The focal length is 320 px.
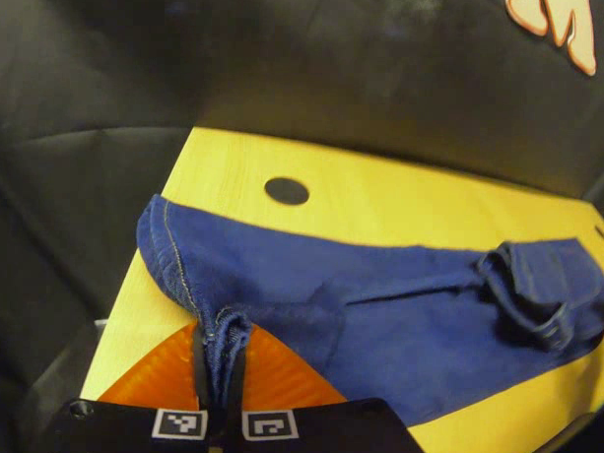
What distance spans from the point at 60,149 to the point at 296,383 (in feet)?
1.623

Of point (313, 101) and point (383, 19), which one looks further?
point (313, 101)

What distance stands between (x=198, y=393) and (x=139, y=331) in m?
0.133

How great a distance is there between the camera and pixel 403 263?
30.8 cm

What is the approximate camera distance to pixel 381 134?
0.452m

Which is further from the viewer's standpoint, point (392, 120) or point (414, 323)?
point (392, 120)

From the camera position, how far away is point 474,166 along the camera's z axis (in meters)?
0.517

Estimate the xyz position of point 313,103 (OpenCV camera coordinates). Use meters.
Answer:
(0.023, -0.188, 0.402)

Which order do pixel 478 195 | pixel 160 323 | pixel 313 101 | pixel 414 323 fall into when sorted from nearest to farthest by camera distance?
1. pixel 160 323
2. pixel 414 323
3. pixel 313 101
4. pixel 478 195

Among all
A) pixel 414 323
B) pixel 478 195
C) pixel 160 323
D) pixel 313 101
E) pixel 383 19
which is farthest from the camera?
pixel 478 195

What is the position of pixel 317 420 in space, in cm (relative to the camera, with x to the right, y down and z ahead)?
(0.8, 6.2, 7.3)

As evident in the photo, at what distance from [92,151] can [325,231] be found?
0.374m

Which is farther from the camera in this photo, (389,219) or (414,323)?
(389,219)

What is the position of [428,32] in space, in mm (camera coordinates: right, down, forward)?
(182, -266, 310)

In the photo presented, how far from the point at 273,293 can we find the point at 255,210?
12.9 cm

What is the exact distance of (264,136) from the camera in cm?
45.7

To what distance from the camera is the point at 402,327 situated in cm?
23.9

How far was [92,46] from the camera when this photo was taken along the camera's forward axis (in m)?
0.267

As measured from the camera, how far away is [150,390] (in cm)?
8.3

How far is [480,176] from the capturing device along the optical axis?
21.72 inches

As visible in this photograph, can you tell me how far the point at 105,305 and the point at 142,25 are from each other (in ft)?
2.556

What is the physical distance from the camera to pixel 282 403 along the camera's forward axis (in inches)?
3.47

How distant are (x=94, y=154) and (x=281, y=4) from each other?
370mm
